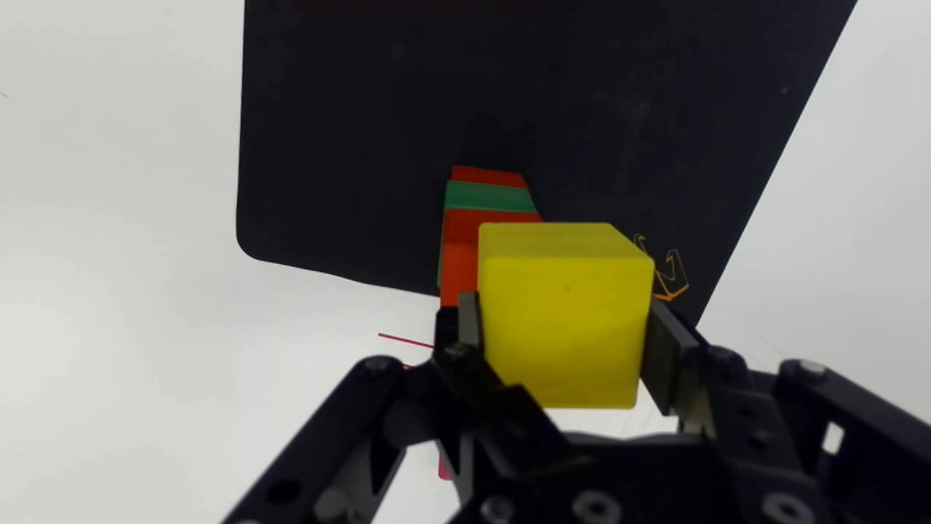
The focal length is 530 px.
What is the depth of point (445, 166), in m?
0.369
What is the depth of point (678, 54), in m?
0.341
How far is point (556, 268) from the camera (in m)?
0.153
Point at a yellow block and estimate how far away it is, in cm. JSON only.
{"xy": [564, 271], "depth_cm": 15.3}
